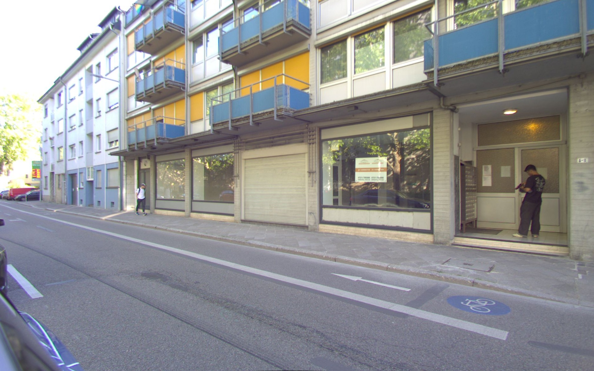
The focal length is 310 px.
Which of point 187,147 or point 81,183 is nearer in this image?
point 187,147

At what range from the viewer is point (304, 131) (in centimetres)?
1031

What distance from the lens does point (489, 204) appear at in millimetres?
9062

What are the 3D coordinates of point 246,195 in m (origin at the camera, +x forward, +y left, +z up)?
(12.57, 1.88, -0.46)

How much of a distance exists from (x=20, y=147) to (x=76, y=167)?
6551 cm

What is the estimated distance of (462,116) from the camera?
8.46 metres

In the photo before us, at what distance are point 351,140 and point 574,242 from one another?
586 cm

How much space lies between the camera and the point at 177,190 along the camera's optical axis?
19175mm

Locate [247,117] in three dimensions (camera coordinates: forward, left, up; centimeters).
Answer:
(1044, 151, 219)

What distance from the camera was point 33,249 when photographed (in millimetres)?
8255

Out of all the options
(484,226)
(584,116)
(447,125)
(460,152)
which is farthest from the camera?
(484,226)

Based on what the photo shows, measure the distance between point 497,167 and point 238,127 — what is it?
8.24m

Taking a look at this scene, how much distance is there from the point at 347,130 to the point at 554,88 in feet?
15.8

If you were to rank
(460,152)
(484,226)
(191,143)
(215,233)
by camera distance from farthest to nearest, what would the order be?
(191,143) → (215,233) → (484,226) → (460,152)

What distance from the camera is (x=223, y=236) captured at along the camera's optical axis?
9943 millimetres

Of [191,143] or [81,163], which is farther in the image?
[81,163]

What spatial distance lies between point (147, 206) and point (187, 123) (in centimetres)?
642

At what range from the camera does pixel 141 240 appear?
31.6 ft

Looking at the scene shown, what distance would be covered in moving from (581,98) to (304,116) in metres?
6.32

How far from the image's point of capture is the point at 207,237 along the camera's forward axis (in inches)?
402

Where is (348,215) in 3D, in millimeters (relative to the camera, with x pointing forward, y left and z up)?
(9446, -1717, -933)

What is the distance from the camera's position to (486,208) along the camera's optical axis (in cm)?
910

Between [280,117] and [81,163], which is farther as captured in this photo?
[81,163]
